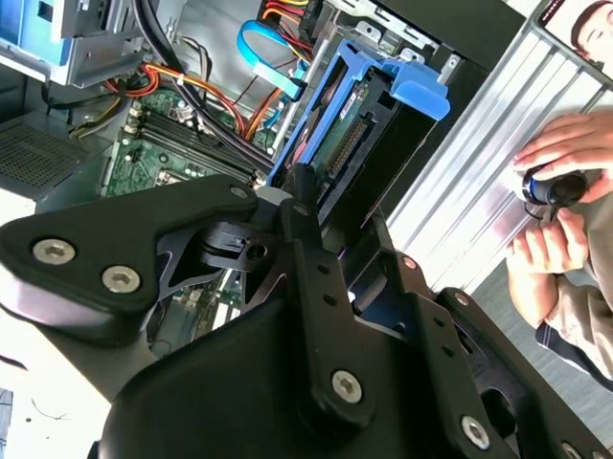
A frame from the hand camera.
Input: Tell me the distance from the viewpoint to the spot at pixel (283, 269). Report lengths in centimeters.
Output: 9.8cm.
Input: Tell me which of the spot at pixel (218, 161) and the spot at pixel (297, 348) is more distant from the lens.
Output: The spot at pixel (218, 161).
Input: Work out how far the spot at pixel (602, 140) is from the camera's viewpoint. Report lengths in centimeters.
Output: 39.4cm.
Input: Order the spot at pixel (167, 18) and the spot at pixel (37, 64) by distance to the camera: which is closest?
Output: The spot at pixel (37, 64).
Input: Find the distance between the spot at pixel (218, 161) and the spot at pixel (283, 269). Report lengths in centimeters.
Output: 35.8cm.
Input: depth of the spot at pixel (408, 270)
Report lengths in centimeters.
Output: 11.9cm.
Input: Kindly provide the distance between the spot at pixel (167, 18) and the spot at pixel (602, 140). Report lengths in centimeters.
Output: 44.7cm.
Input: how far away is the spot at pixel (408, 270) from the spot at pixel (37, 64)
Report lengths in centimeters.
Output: 27.5cm.
